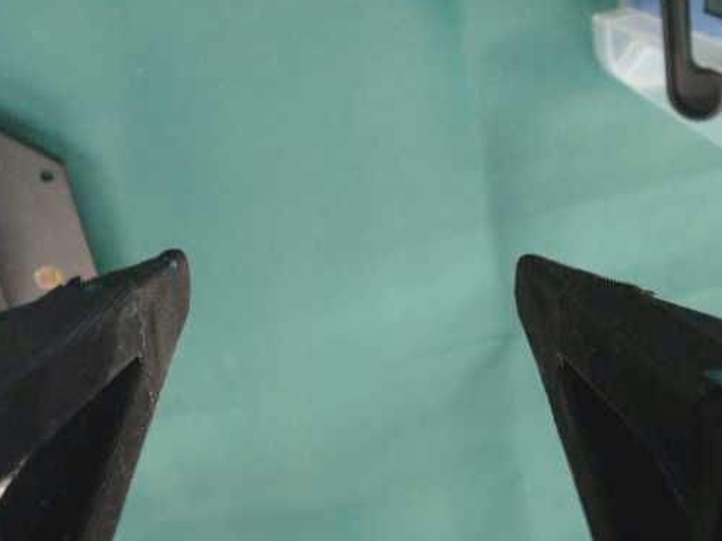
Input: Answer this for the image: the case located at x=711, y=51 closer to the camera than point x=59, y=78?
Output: yep
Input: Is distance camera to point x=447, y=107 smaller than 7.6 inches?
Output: nope
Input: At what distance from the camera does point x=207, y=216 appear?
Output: 16.4 inches
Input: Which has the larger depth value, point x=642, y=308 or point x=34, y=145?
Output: point x=34, y=145
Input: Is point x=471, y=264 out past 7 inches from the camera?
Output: yep
